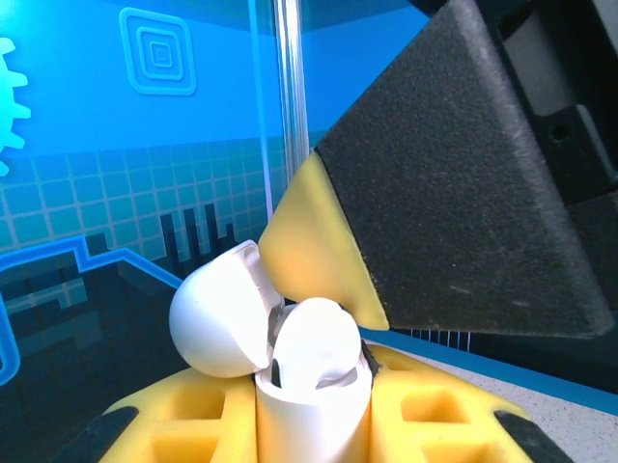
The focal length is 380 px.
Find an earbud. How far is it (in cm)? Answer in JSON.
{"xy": [316, 351], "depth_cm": 6.9}
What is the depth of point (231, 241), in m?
0.708
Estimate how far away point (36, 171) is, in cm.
45.1
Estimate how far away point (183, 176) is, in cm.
61.4
